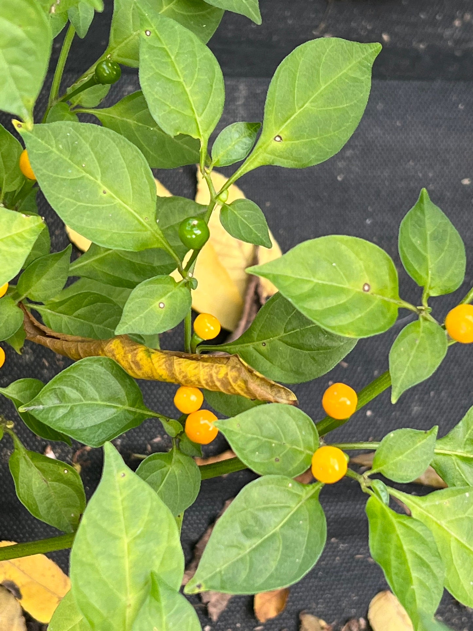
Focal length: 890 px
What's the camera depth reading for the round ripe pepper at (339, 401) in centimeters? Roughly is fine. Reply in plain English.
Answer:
Around 21 centimeters.
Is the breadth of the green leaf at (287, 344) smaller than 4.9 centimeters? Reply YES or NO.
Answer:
YES.
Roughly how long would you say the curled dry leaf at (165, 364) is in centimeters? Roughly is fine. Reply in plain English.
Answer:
I'd say 7 centimeters.
